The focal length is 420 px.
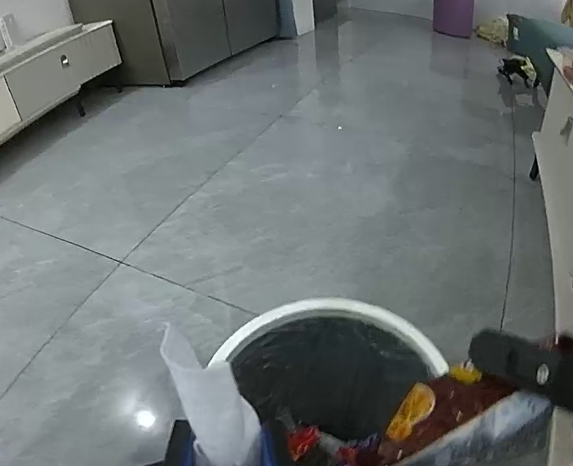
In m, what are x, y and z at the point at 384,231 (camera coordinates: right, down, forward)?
(0.224, -0.009, 0.939)

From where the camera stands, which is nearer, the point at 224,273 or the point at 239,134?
the point at 224,273

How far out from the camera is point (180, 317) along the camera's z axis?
2.487 ft

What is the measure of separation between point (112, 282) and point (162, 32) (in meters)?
1.242

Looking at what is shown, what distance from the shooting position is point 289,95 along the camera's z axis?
1.595m

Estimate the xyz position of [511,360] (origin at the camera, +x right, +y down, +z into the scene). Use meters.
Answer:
(0.094, 0.046, 0.147)

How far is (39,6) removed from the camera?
149.3 centimetres

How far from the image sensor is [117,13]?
157.8cm

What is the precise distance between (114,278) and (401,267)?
61.7 centimetres

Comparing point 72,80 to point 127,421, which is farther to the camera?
point 72,80

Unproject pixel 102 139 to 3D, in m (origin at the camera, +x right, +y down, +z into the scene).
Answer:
(-0.664, -0.375, 1.417)

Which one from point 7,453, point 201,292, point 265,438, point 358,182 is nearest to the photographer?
point 265,438

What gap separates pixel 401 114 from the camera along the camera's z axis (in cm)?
145.7

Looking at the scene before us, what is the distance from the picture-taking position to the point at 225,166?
117.8cm

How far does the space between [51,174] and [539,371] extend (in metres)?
1.452

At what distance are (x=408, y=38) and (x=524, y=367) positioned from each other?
279.7 cm

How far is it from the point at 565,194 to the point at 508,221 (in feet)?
0.876

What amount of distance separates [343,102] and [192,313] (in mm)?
1090

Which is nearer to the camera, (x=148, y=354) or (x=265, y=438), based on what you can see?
(x=265, y=438)

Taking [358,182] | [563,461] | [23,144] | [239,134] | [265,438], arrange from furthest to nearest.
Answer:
[23,144]
[239,134]
[358,182]
[563,461]
[265,438]

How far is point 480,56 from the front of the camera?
2306mm

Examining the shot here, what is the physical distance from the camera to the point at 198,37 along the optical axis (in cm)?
172.6

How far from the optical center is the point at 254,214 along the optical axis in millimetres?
996
